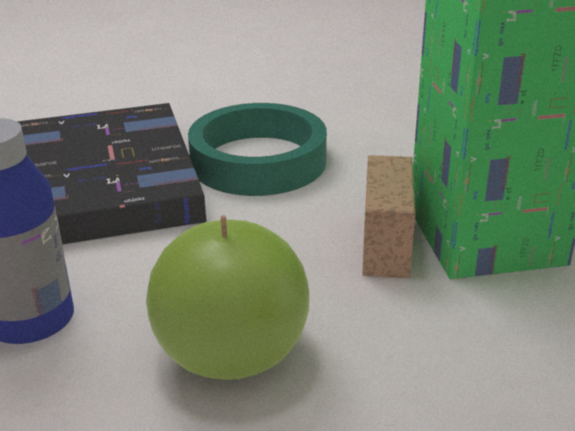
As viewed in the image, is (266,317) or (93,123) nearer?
(266,317)

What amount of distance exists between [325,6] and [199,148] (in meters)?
0.390

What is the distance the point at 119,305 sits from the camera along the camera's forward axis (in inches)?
17.17

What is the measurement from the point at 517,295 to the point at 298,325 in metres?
0.139

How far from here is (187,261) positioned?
355 millimetres

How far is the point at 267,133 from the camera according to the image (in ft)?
1.980

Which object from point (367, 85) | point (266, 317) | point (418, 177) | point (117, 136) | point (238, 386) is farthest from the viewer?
point (367, 85)

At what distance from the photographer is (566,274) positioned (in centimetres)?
45.4

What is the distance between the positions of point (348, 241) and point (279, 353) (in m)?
0.136

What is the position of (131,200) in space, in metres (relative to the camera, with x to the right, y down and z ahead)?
(-0.094, -0.009, 0.490)

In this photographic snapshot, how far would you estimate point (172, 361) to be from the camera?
1.305ft

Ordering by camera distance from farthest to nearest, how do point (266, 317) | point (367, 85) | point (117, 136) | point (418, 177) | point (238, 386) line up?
point (367, 85) → point (117, 136) → point (418, 177) → point (238, 386) → point (266, 317)

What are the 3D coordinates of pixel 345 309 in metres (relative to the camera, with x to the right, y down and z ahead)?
(0.031, 0.050, 0.431)

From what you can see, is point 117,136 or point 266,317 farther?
point 117,136

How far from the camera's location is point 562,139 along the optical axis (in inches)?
16.36

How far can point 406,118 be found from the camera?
2.072ft

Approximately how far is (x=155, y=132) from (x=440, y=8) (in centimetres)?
23.2

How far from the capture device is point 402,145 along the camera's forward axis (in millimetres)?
592

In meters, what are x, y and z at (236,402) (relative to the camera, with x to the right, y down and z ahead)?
(-0.023, 0.086, 0.374)

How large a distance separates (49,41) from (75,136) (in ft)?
0.879

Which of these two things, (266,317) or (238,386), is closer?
(266,317)

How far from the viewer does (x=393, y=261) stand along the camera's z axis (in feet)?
1.470

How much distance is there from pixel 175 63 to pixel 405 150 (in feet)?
0.843
